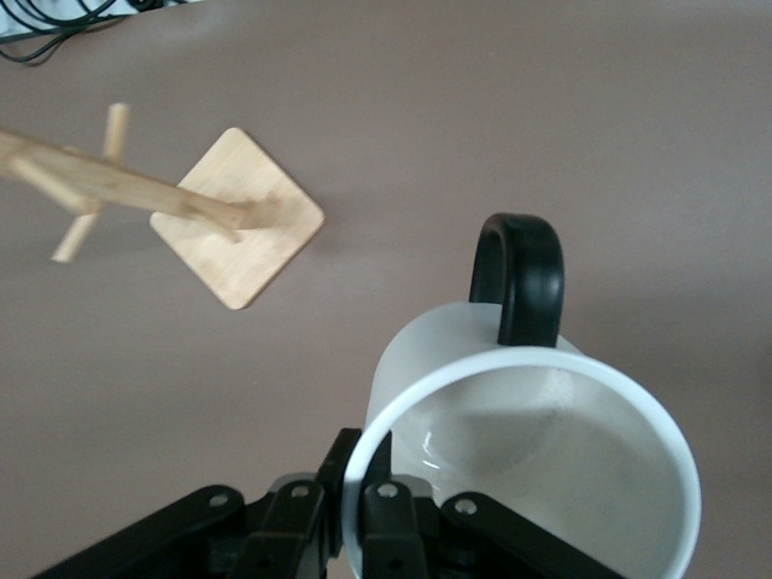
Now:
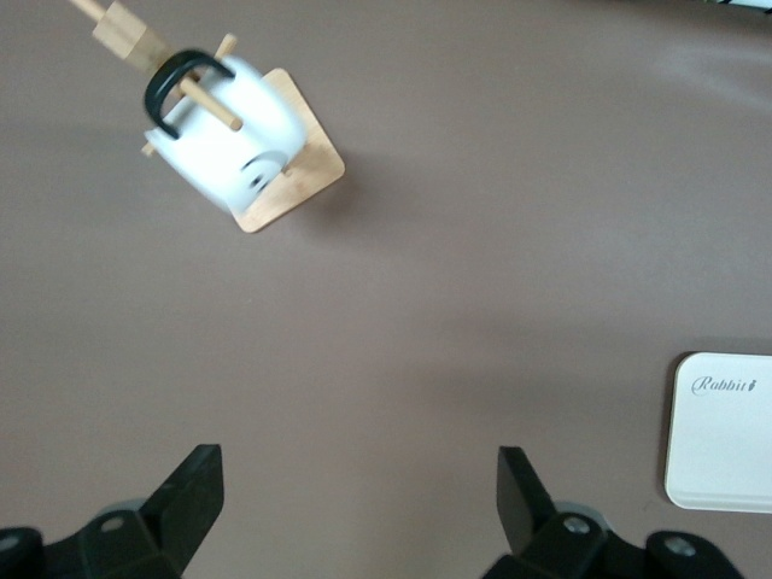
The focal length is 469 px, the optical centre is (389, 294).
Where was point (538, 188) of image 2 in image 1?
[551, 180]
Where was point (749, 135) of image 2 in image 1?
out of view
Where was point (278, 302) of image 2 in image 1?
[285, 378]
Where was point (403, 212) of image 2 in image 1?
[400, 247]
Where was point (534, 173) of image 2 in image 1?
[542, 163]
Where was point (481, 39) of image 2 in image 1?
[442, 31]
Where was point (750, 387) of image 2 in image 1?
out of view
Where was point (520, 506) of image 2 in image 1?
on the gripper
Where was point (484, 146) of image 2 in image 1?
[474, 149]
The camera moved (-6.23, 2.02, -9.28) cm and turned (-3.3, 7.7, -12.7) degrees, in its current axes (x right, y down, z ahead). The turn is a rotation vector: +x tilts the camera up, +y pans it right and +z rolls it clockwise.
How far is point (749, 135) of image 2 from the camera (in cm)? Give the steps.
Match in image 1: out of view, so can't triangulate
Depth ≈ 61.4 cm
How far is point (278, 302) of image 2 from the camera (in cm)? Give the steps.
Match in image 1: (285, 378)
Lens distortion: small
With the camera's turn undone = (285, 378) rotated by (3.3, -7.7, 12.7) degrees = (204, 321)
Shift in x = 204 - 278 = -74 px
Pixels from centre = 204 - 389 = -185 px
Depth = (focal length · move right - pixels from centre · move ahead) / shift = (469 · (-6.23) - (-185) · (-9.28)) / (-74) = (-2921.87 - 1716.8) / (-74) = -4638.67 / (-74) = 62.7 cm
